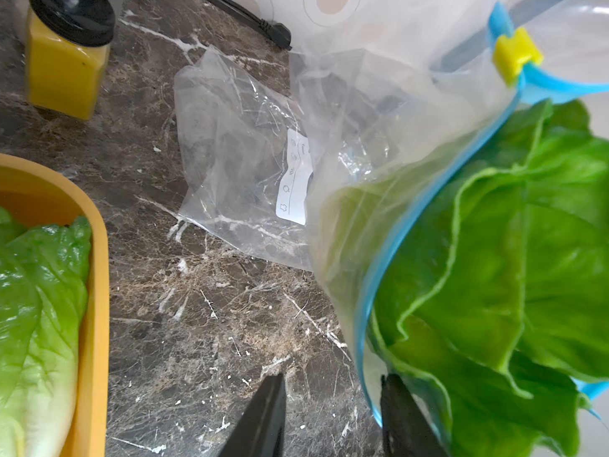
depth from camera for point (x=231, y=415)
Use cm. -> 29.9 cm.
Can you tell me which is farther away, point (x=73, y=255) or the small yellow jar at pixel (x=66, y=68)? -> The small yellow jar at pixel (x=66, y=68).
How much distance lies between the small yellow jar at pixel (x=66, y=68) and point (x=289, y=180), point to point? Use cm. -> 26.2 cm.
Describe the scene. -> A dark marbled countertop holds an orange-yellow container of lettuce, a yellow container with a black lid and an empty-looking clear plastic bag. On the right, a clear bag with a blue zip edge and yellow slider is open and full of large green leaves. Two dark gripper fingers reach in from the bottom, by the bag's edge.
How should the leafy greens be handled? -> Gently, without crushing the leaves
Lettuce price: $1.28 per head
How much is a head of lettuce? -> $1.28
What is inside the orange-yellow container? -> Green lettuce leaves
